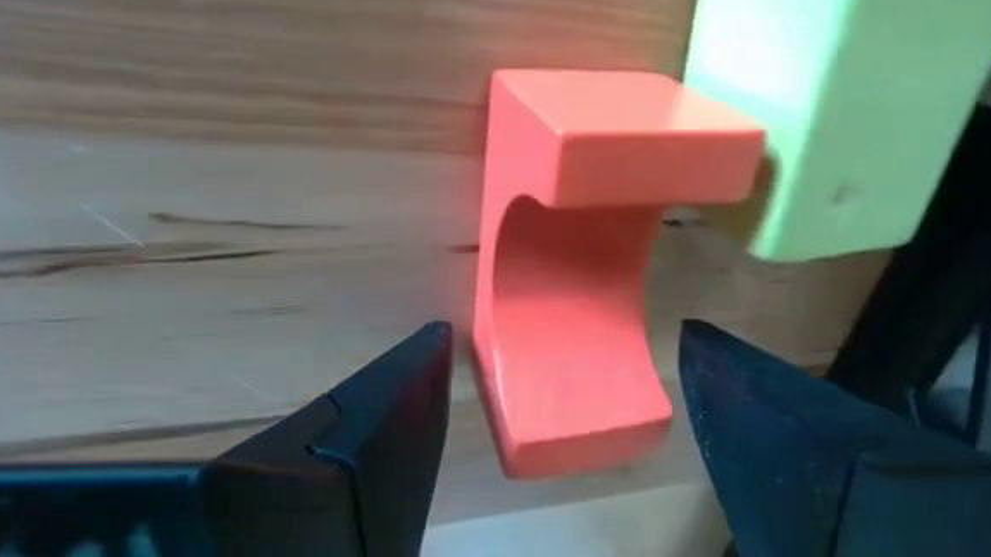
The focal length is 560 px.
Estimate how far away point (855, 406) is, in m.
0.070
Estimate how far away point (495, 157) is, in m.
0.088
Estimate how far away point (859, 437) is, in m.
0.062
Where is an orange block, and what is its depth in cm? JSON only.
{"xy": [612, 145], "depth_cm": 6.9}
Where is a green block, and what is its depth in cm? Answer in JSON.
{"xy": [848, 30], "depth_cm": 6.8}
